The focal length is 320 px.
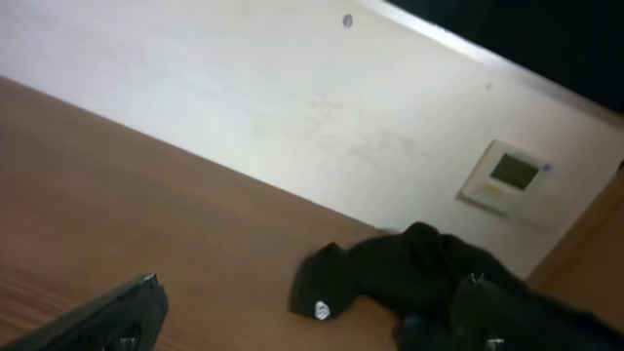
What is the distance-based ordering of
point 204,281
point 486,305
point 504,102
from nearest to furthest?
point 486,305
point 204,281
point 504,102

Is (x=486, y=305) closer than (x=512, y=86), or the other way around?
(x=486, y=305)

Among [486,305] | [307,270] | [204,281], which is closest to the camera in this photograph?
[486,305]

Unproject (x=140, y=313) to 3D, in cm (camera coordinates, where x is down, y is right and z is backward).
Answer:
(3.7, -4.4, -8.3)

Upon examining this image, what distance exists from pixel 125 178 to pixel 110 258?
0.549ft

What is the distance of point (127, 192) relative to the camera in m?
0.434

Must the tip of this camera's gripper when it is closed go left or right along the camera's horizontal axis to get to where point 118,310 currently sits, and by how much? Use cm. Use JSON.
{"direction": "left", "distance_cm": 4.4}

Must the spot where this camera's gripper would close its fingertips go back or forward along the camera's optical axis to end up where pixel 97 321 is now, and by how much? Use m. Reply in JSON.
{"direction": "back", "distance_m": 0.028}

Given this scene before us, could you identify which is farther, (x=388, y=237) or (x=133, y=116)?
(x=133, y=116)

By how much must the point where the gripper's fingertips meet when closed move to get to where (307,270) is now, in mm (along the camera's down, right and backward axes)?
(92, -2, -325)

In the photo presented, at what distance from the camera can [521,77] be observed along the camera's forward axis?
552 millimetres

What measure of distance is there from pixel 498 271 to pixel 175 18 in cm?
65.3

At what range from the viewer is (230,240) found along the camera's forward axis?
1.421 feet

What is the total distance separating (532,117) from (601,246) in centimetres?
29.1

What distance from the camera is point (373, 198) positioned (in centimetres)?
64.5

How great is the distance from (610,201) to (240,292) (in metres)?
0.722

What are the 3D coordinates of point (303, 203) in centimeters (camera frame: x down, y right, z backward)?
(5.6, -1.1, -62.3)

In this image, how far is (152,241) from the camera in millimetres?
371

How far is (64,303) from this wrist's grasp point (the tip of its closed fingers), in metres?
0.280

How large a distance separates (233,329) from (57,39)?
23.40 inches

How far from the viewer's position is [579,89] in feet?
1.885

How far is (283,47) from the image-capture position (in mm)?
548

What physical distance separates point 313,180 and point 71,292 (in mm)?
430

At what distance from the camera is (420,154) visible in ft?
1.996

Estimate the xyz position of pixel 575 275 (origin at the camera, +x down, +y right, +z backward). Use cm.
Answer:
(20.3, 53.9, -63.3)

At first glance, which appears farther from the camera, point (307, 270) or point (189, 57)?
point (189, 57)

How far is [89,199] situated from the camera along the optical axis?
391 mm
